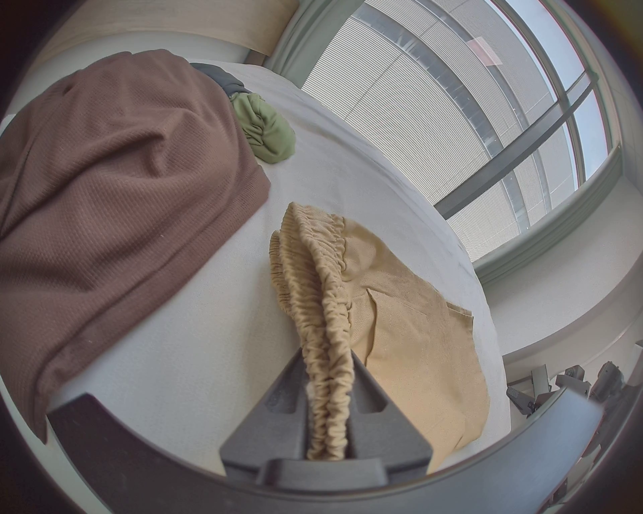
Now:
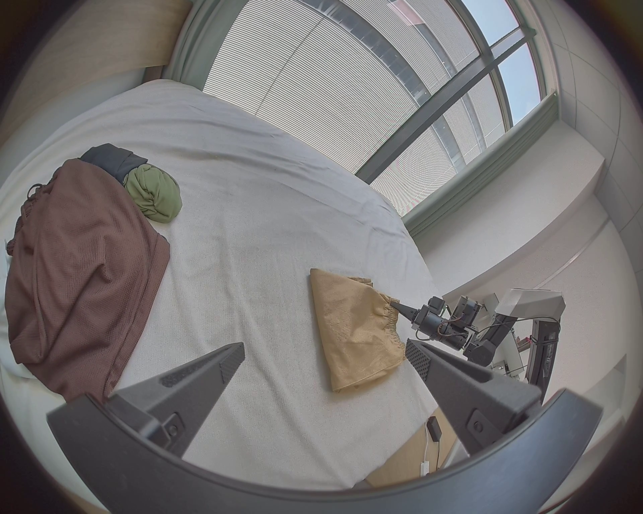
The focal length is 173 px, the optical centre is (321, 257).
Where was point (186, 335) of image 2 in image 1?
[262, 328]
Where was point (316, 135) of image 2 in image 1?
[403, 158]
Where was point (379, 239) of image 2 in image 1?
[464, 276]
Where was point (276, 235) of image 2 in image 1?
[390, 231]
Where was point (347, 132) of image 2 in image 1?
[433, 161]
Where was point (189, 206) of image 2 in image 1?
[299, 160]
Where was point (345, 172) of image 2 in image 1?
[427, 201]
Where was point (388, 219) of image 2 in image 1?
[465, 259]
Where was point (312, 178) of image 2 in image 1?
[407, 193]
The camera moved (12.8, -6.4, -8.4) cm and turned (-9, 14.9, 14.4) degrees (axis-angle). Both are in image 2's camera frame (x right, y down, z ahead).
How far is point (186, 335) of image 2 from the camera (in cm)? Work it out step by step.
Match in image 1: (262, 328)
Lens distortion: too large to triangulate
Depth by eye ≈ 18.5 cm
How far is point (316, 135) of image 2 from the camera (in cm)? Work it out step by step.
Match in image 1: (403, 158)
Lens distortion: too large to triangulate
Depth by eye ≈ 109.2 cm
